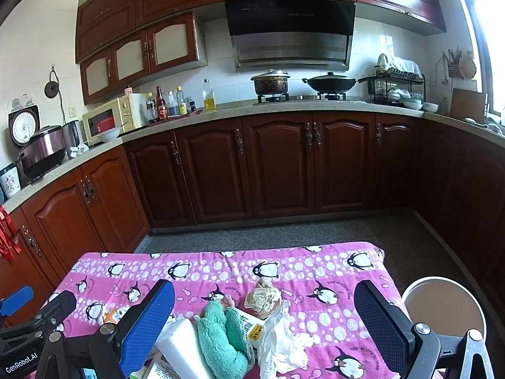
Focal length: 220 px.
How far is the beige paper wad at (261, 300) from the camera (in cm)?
34.4
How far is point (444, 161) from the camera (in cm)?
93.7
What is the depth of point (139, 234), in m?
1.371
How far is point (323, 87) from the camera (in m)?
1.209
